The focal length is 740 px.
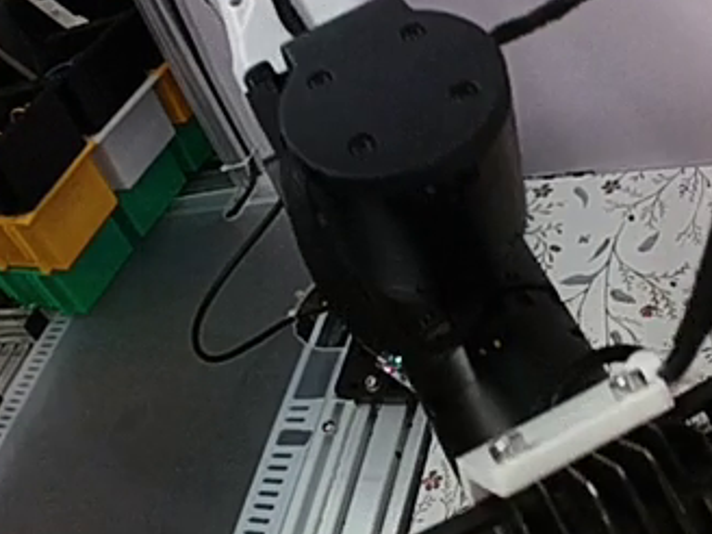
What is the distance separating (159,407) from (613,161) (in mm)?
499

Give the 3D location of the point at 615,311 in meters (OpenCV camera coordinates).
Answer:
(0.194, 0.034, 0.531)

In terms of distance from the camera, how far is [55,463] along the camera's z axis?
2.135 feet

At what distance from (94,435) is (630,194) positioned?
0.536m

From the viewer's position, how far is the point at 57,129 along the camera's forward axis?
69.5 cm

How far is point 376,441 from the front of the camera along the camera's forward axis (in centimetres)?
53.3

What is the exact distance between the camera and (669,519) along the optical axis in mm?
99

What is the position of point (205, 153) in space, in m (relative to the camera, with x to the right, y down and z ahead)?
(-0.197, -0.145, 0.941)

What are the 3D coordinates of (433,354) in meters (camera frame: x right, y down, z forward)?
(0.023, 0.026, 0.216)

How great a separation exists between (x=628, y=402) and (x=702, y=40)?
22.80 inches

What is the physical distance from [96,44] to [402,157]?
66.5 centimetres

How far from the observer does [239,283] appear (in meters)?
0.732

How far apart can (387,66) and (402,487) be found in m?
0.376

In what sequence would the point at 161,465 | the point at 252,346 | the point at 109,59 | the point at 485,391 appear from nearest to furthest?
the point at 485,391 → the point at 161,465 → the point at 252,346 → the point at 109,59

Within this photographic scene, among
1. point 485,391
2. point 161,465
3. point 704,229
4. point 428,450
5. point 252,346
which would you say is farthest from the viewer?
point 252,346

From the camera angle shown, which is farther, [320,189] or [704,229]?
[704,229]

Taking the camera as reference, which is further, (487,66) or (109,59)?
(109,59)

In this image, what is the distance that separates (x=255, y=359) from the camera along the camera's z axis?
64.5cm

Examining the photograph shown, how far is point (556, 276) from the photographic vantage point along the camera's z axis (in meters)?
0.580

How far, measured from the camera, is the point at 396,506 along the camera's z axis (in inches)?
19.14

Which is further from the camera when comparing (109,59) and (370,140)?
(109,59)

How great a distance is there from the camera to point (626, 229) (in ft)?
1.921

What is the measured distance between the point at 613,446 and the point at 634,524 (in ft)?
0.051
